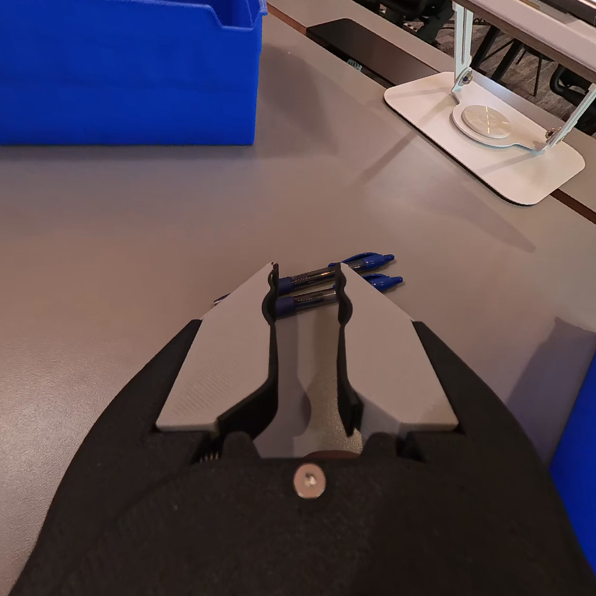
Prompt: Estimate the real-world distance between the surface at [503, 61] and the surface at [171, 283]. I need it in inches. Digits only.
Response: 104.1

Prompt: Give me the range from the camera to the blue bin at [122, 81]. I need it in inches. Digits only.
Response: 7.9

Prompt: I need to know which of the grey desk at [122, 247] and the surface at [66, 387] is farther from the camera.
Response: grey desk at [122, 247]

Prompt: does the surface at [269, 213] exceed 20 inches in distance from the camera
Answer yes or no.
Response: no

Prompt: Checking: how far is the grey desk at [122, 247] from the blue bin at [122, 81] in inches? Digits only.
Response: 4.8

